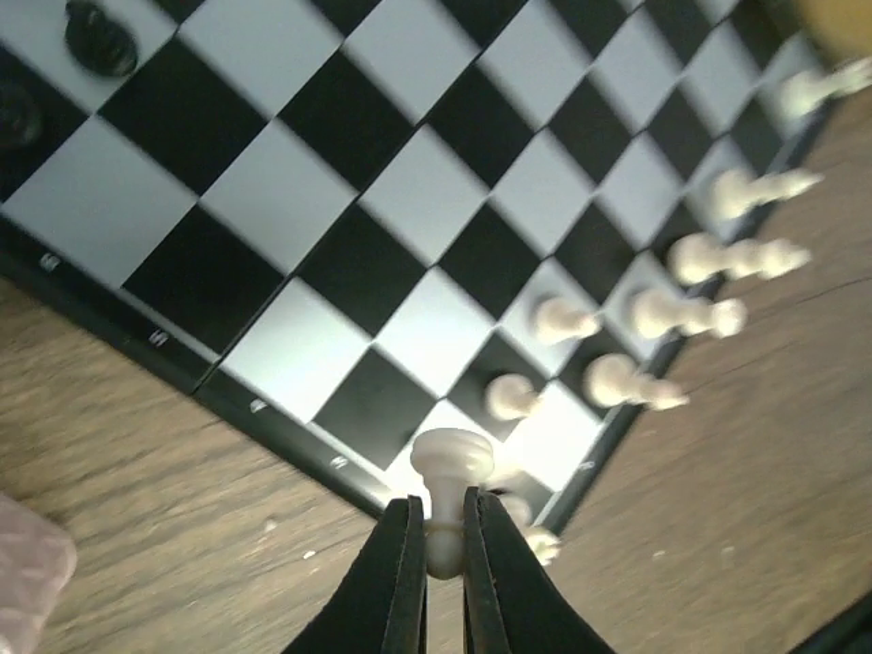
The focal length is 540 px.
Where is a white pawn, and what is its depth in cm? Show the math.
Position in the image: (613, 382)
Edge pixels: (583, 379), (676, 384)
Apparent size = √((676 - 583)² + (384 - 379)²) = 93 px
True size ≈ 3.4 cm
Distance = focal length · true size / apparent size = 540 · 3.4 / 93 = 19.7 cm
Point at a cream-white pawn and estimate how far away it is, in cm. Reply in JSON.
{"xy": [737, 191], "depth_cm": 21.5}
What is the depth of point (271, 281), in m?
0.16
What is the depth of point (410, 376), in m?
0.18
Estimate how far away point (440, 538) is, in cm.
8.4
